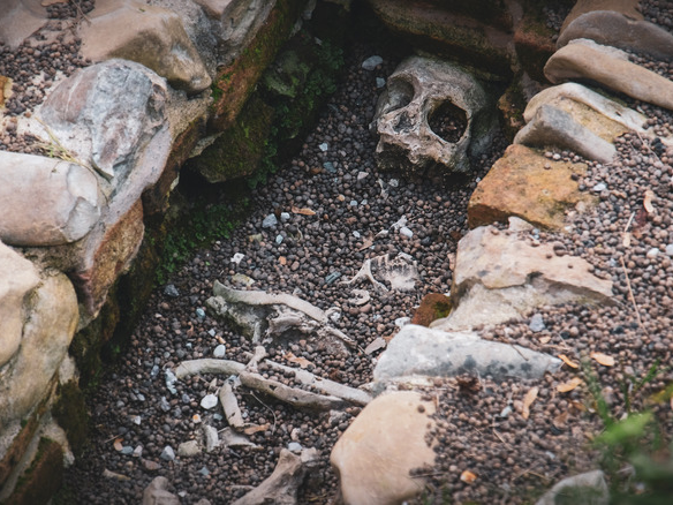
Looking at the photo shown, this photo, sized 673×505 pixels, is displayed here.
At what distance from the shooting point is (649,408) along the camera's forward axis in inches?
98.7

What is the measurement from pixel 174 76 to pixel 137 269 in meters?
1.07

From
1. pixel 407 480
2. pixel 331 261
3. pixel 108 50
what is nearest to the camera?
pixel 407 480

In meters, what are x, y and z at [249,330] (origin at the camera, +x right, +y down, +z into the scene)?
(-0.50, 0.44, 3.84)

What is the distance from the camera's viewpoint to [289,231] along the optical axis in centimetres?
430

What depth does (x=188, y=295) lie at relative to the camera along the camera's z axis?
4.02 metres

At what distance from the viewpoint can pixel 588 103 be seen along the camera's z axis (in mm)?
3424

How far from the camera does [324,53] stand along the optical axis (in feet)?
15.2

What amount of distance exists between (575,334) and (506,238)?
1.89ft

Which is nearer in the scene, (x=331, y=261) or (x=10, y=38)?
(x=10, y=38)

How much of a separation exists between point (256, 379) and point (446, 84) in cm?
224

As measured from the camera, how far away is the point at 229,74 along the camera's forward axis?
3894 millimetres

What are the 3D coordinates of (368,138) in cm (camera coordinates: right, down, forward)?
(22, -78, 462)

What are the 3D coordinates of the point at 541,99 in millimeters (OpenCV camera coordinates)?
(1088, -812, 3592)

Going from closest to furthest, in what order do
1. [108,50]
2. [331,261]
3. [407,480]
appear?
[407,480] < [108,50] < [331,261]

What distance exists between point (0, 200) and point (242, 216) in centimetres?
168

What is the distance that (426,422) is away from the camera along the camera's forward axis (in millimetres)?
2650

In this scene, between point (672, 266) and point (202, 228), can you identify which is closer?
point (672, 266)

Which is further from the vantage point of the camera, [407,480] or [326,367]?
[326,367]

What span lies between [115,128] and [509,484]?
7.71 ft

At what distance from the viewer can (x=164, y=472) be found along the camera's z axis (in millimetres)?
3368

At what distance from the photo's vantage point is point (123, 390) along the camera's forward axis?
3.67m

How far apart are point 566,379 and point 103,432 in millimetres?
2331
